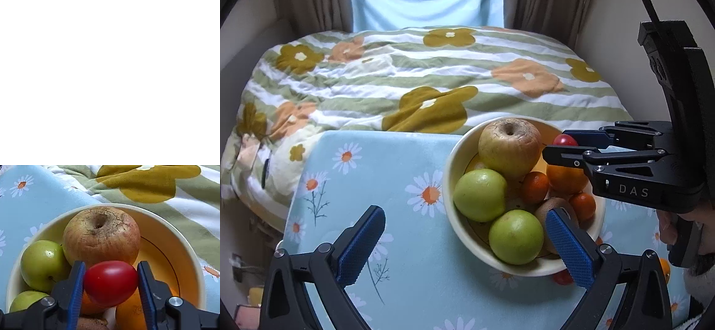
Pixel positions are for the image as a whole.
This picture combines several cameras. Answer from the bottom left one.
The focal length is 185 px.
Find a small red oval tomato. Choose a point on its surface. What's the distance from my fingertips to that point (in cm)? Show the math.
Where the fingertips would meet: pixel (111, 271), depth ≈ 12.9 cm
Small red oval tomato: pixel (111, 283), depth ≈ 10.5 cm
Ahead = object depth − fingertip depth = 10.5 − 12.9 = -2.4 cm
Right of the fingertips ≈ 0.0 cm
Down from the fingertips ≈ 0.1 cm
Total distance = √(ahead² + right² + down²) = √((-2.4)² + 0.0² + 0.1²) = 2.4 cm
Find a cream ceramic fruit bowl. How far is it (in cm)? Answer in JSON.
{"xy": [193, 271], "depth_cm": 15.2}
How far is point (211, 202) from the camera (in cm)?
42.2
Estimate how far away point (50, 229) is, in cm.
20.9
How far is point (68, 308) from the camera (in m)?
0.08
